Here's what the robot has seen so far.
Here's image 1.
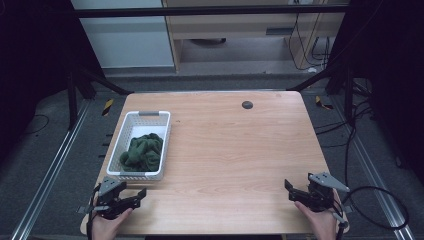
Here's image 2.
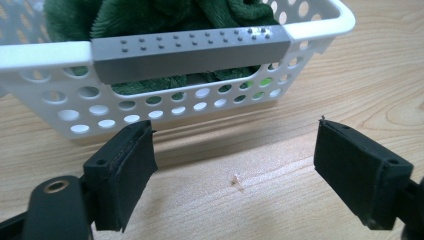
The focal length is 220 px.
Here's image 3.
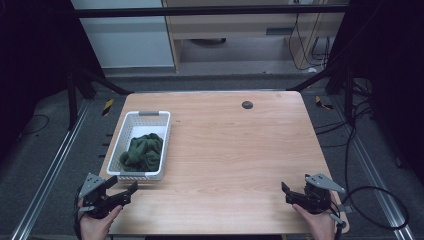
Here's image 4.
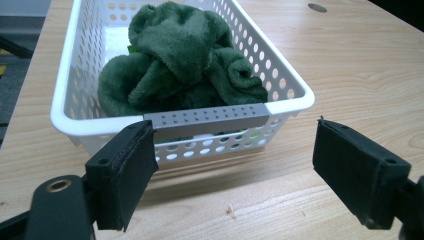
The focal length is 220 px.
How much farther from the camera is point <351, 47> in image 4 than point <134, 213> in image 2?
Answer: 291 millimetres
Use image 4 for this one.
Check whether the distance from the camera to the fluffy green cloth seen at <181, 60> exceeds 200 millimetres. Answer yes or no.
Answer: no
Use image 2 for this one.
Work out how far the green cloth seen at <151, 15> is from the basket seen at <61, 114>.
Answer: 73 millimetres
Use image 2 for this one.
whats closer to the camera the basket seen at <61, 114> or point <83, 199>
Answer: point <83, 199>
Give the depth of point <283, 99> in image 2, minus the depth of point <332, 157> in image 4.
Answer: 91 millimetres
